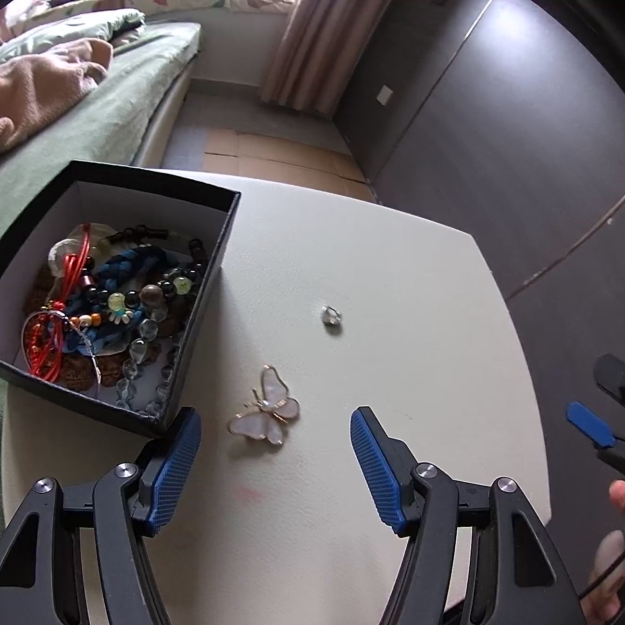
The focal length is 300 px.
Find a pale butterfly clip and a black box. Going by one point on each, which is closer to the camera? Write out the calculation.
Pale butterfly clip: at (274, 408), depth ≈ 15.2 cm
Black box: at (119, 196), depth ≈ 13.0 cm
Depths: 13.0 < 15.2
Closer: black box
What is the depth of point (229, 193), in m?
0.130
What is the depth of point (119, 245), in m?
0.132
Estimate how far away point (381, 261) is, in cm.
22.8
